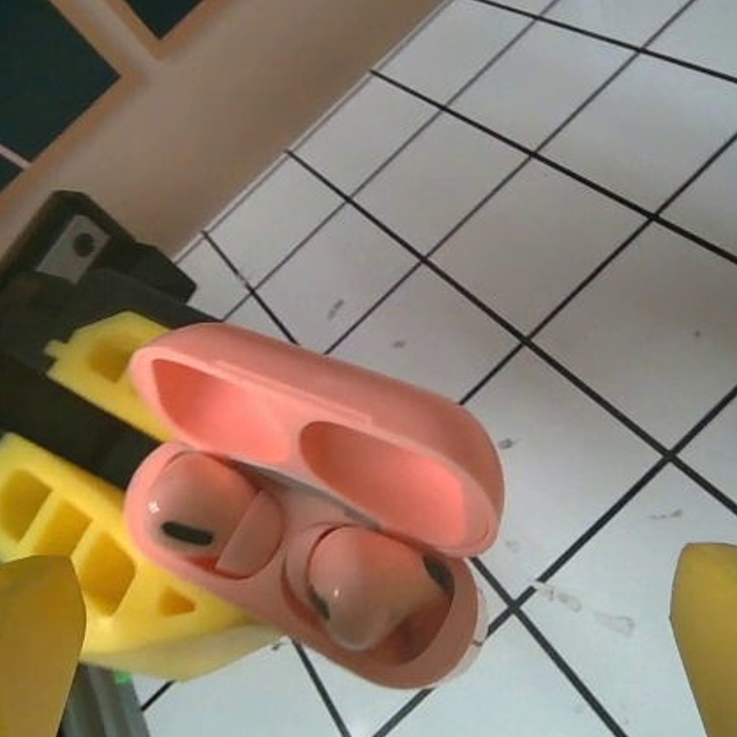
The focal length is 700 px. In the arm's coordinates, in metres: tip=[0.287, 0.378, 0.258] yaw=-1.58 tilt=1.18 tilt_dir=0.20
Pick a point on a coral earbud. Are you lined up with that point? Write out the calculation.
Coral earbud: at (367, 579)
Where the gripper would land if lowered vertically: (372, 587)
Error right in the image ≈ 0.002 m
Error up in the image ≈ -0.001 m
Image right, in the arm's axes = (cos(yaw), sin(yaw)) = (cos(-1.58), sin(-1.58)) = (-0.009, -1.000)
Image up, in the arm's axes = (-sin(yaw), cos(yaw)) = (1.000, -0.009)
Move = error right × image right + error up × image up = 0.002 × (-0.009, -1.000) + (-0.001) × (1.000, -0.009) = (-0.001, -0.002) m
New position = tip + move = (0.287, 0.378) + (-0.001, -0.002) = (0.286, 0.376) m
Distance to move = √((-0.001)² + (-0.002)²) = 0.002 m
Lined up (within 0.02 m)? 0.002 < 0.02, so yes
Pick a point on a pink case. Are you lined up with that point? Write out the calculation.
Pink case: at (348, 445)
Where the gripper would land if lowered vertically: (372, 587)
Error right in the image ≈ 0.001 m
Error up in the image ≈ 0.017 m
Image right, in the arm's axes = (cos(yaw), sin(yaw)) = (cos(-1.58), sin(-1.58)) = (-0.009, -1.000)
Image up, in the arm's axes = (-sin(yaw), cos(yaw)) = (1.000, -0.009)
Move = error right × image right + error up × image up = 0.001 × (-0.009, -1.000) + 0.017 × (1.000, -0.009) = (0.017, -0.001) m
New position = tip + move = (0.287, 0.378) + (0.017, -0.001) = (0.304, 0.377) m
Distance to move = √(0.017² + (-0.001)²) = 0.017 m
Lined up (within 0.02 m)? 0.017 < 0.02, so yes
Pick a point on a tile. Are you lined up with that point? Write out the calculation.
Tile: at (672, 323)
Where the gripper would land if lowered vertically: (372, 587)
Error right in the image ≈ 0.057 m
Error up in the image ≈ 0.189 m
Image right, in the arm's axes = (cos(yaw), sin(yaw)) = (cos(-1.58), sin(-1.58)) = (-0.009, -1.000)
Image up, in the arm's axes = (-sin(yaw), cos(yaw)) = (1.000, -0.009)
Move = error right × image right + error up × image up = 0.057 × (-0.009, -1.000) + 0.189 × (1.000, -0.009) = (0.188, -0.059) m
New position = tip + move = (0.287, 0.378) + (0.188, -0.059) = (0.475, 0.319) m
Distance to move = √(0.188² + (-0.059)²) = 0.197 m
Lined up (within 0.02 m)? 0.197 ≥ 0.02, so no
